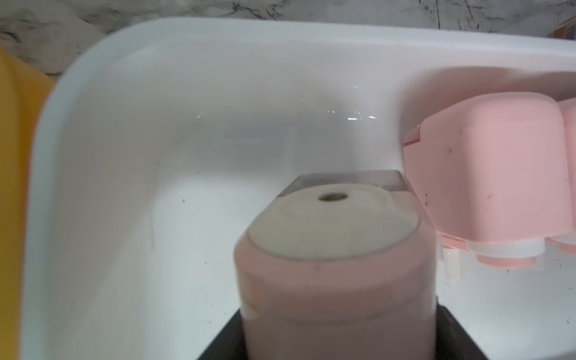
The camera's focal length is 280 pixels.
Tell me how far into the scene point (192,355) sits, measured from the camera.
0.180 m
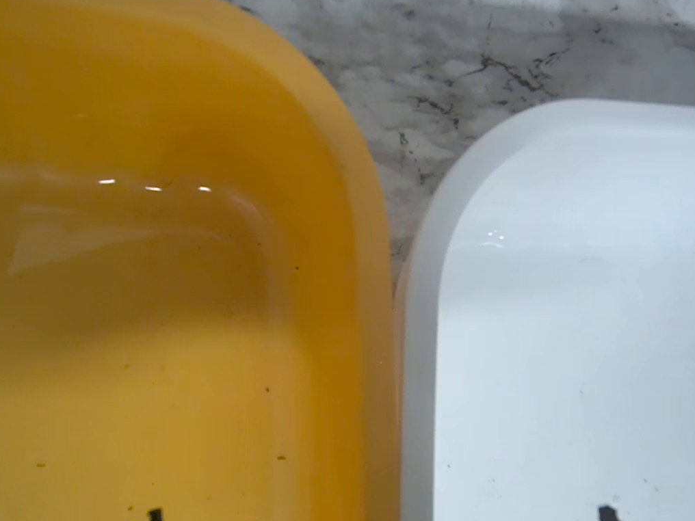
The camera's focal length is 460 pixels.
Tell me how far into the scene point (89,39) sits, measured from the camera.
0.104 m
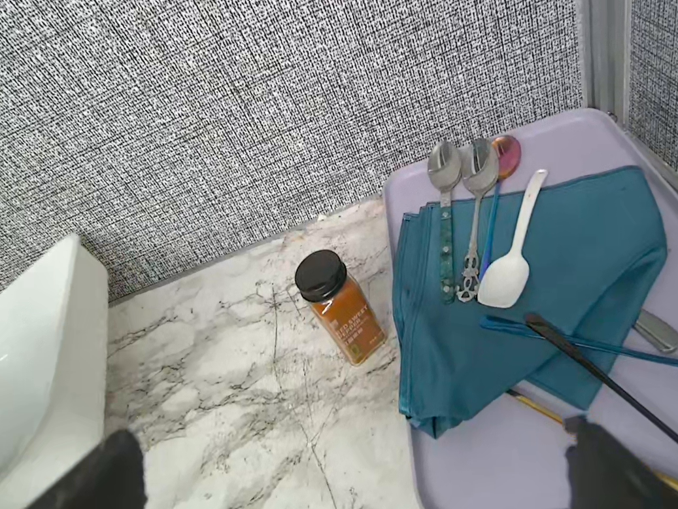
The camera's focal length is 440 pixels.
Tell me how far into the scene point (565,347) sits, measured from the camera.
0.346 m
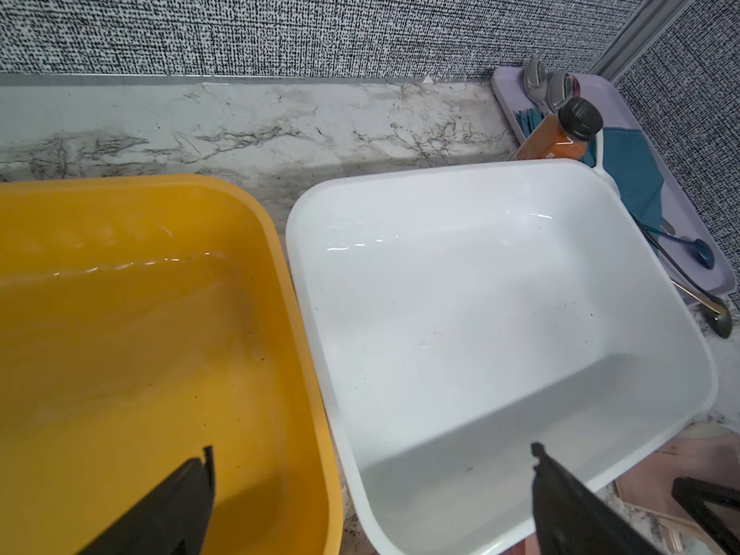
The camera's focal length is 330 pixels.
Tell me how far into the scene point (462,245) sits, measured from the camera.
0.351 m
